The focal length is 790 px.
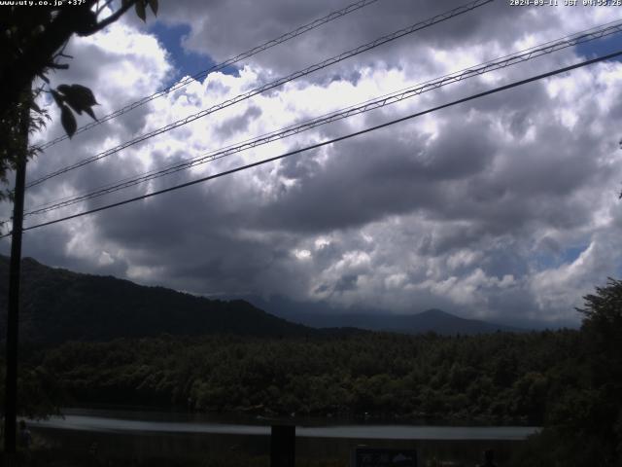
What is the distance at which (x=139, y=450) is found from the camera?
36.1m

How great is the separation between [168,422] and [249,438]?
22.0 meters

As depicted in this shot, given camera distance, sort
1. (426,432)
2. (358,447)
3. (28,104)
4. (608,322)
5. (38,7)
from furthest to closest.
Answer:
(426,432) > (608,322) > (28,104) > (358,447) > (38,7)

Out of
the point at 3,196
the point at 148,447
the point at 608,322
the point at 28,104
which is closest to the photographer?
the point at 28,104

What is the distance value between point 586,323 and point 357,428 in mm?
51761

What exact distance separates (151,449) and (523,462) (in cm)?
2104

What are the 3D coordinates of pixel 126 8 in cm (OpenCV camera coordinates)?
(-119, -146, 512)

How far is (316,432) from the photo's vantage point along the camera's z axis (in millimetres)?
66062

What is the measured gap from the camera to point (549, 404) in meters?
28.3

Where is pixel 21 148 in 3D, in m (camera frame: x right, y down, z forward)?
(-5.02, -1.48, 13.74)

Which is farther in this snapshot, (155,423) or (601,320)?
(155,423)

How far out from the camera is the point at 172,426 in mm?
69875

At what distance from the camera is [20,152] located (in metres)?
14.0

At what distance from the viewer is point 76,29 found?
16.0 feet

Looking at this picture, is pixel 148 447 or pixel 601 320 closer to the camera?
pixel 601 320

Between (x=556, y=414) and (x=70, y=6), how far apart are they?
23810 mm

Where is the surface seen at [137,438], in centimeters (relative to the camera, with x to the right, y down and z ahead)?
(-1154, 1361, 5259)

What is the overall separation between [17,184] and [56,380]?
38.1 feet

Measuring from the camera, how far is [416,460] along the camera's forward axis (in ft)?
32.8

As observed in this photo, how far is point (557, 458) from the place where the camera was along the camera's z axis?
994 inches

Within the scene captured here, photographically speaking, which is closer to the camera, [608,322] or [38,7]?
[38,7]

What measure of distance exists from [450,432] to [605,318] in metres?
47.8

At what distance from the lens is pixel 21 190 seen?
74.7 feet
